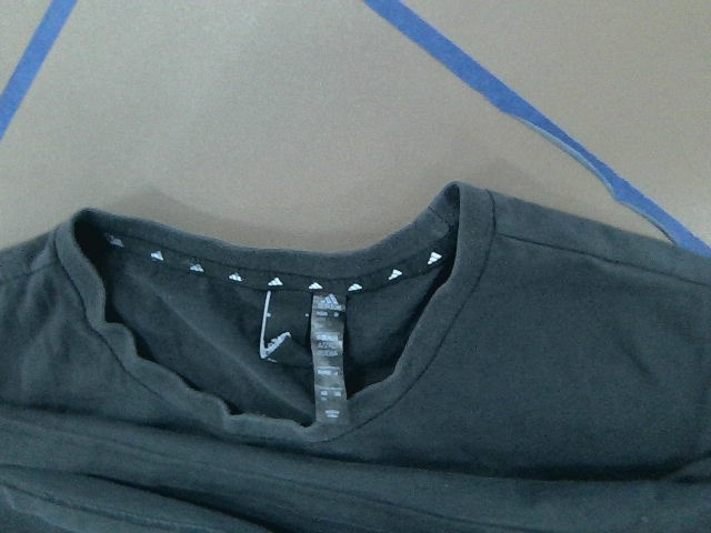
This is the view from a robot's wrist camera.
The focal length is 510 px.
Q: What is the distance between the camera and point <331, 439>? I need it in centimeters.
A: 24.0 centimeters
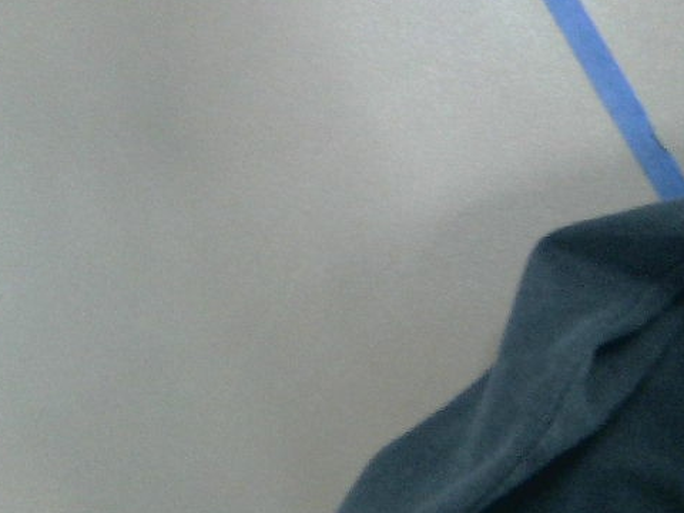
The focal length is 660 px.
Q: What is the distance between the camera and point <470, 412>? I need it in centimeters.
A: 20.8 centimeters
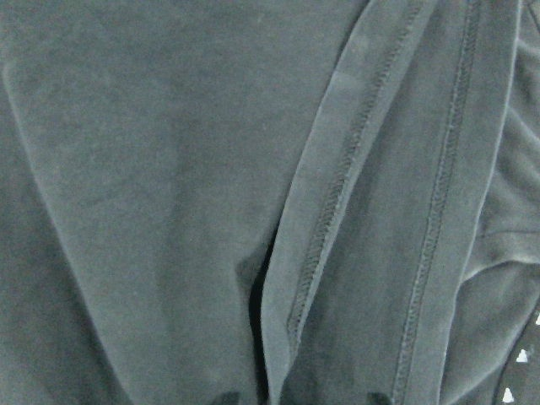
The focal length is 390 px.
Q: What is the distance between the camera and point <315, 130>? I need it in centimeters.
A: 18.0 centimeters
